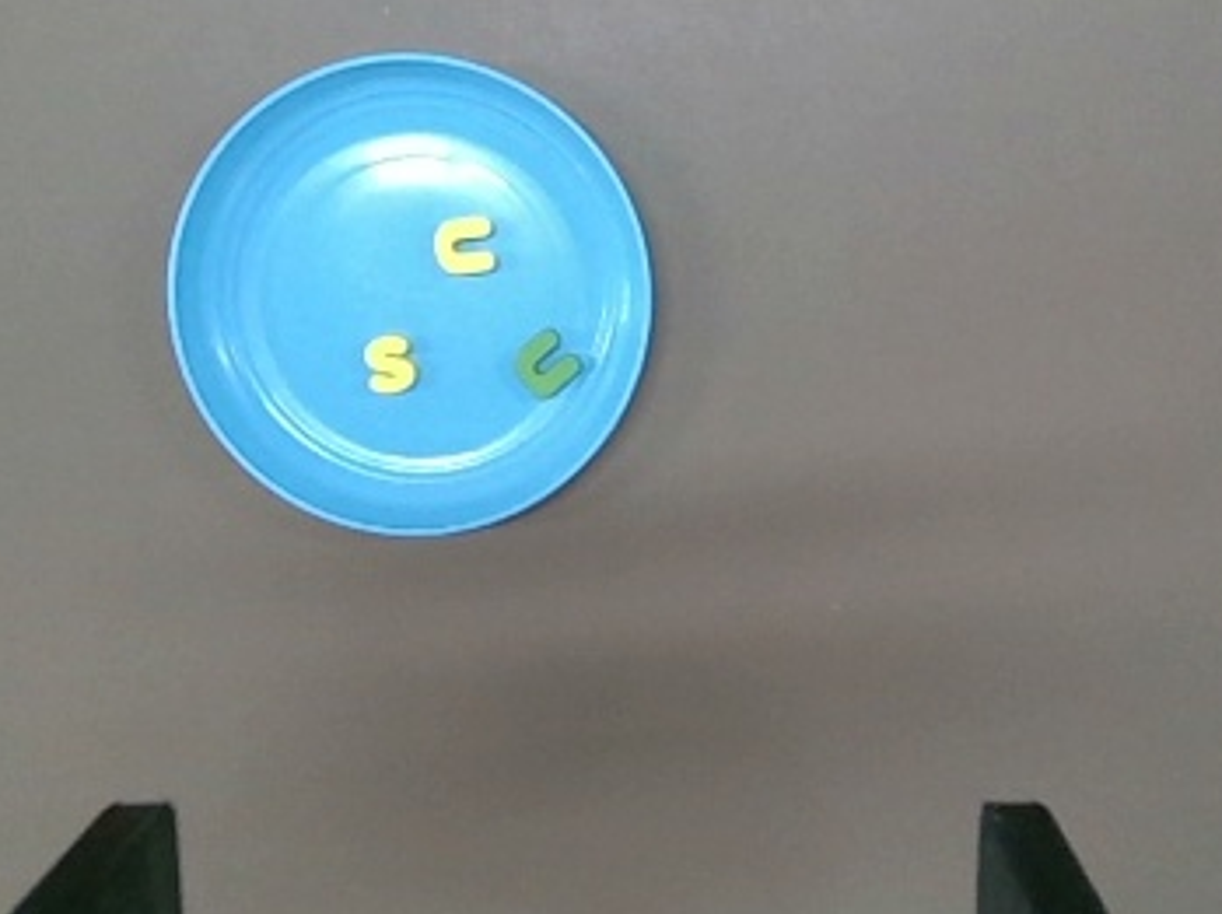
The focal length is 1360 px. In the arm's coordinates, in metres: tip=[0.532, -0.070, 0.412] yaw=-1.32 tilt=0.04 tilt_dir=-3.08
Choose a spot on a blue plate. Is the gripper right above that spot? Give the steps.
Blue plate: at (414, 260)
Where the gripper would land: (653, 343)
Offset right in the picture ~ -0.100 m
Offset up in the picture ~ 0.037 m
Picture right, in the arm's axes = (cos(yaw), sin(yaw)) = (cos(-1.32), sin(-1.32)) = (0.248, -0.969)
Picture up, in the arm's axes = (-sin(yaw), cos(yaw)) = (0.969, 0.248)
Move = offset right * picture right + offset up * picture up = -0.100 * (0.248, -0.969) + 0.037 * (0.969, 0.248) = (0.011, 0.106) m
Goal = tip + move = (0.532, -0.070) + (0.011, 0.106) = (0.543, 0.036) m
Length of the move = sqrt(0.011**2 + 0.106**2) = 0.107 m
Lined up (within 0.02 m)? 0.107 >= 0.02, so no
